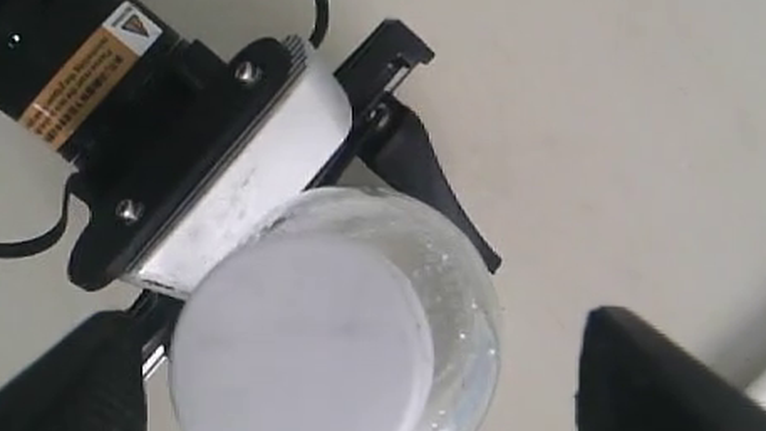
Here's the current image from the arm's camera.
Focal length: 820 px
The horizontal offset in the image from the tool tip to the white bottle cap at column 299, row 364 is 1.0cm left.
